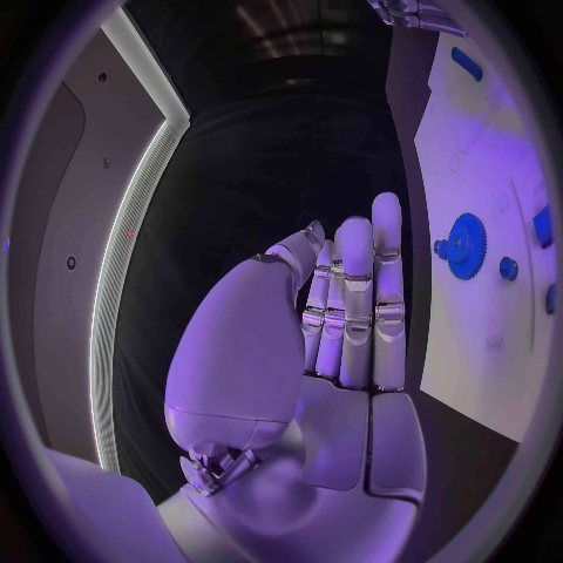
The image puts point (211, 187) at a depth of 77.1cm.
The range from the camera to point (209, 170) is 81.1cm.
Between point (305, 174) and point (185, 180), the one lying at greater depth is point (185, 180).
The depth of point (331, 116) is 65.1cm.
